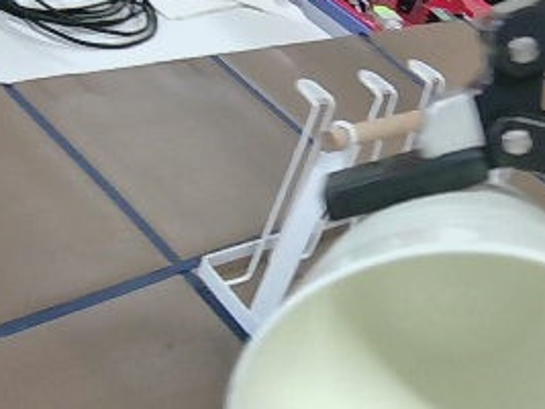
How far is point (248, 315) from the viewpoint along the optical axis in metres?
0.66

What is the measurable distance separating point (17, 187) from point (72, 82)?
0.531 feet

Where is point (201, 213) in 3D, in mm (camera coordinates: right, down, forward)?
(-56, 7, 752)

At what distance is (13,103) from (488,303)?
0.62m

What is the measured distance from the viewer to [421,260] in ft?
0.76

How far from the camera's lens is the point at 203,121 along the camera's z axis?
0.86m

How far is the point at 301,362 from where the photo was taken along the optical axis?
220 mm

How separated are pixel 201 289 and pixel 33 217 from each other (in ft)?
0.42

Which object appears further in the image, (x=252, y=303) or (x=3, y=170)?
(x=3, y=170)

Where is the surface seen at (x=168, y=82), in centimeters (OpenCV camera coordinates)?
(-9.8, -11.4, 88.7)

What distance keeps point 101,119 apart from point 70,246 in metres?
0.17

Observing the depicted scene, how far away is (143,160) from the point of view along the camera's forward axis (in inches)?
30.69

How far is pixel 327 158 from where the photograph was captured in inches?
22.35

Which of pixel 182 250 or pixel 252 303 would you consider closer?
pixel 252 303

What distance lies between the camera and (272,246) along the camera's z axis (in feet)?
2.43

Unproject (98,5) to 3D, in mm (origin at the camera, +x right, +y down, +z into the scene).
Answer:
(-202, -233, 1102)

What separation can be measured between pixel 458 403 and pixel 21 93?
0.63 meters

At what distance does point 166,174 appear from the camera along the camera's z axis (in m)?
0.78

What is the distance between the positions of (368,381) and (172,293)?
0.45 m

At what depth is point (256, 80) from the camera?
95.1 centimetres
